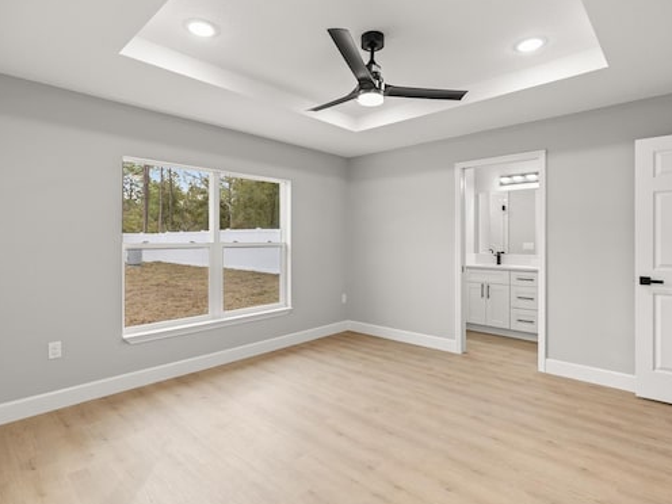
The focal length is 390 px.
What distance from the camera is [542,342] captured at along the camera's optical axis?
12.6ft

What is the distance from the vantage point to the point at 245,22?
8.12ft

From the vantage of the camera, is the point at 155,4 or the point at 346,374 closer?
the point at 155,4

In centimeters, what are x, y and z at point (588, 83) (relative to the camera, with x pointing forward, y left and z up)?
(297, -194, 130)

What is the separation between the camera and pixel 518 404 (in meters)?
3.11

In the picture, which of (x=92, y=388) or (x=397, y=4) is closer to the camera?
(x=397, y=4)

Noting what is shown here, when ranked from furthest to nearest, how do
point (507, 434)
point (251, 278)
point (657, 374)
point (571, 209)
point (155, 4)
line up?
point (251, 278)
point (571, 209)
point (657, 374)
point (507, 434)
point (155, 4)

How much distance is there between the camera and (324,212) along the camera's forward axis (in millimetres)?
5299

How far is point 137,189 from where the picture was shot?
11.8ft

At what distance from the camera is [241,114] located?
370 centimetres

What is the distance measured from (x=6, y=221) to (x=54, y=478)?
5.90 feet

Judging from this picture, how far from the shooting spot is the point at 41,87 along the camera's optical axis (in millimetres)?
2946

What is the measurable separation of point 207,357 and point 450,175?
3357 mm

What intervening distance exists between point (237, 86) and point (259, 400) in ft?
8.45

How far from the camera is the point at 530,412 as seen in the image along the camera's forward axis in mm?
2958

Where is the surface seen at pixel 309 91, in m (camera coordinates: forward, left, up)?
(3.58, 0.24, 1.48)

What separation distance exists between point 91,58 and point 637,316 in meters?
4.56

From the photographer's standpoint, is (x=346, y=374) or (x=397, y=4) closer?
(x=397, y=4)

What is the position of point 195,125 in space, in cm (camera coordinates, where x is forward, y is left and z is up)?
(389, 140, 126)

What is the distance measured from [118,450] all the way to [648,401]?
3.92 metres

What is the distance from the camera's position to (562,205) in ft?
12.3

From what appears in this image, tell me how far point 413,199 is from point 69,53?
368 centimetres

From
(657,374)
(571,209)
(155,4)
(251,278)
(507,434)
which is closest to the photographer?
(155,4)
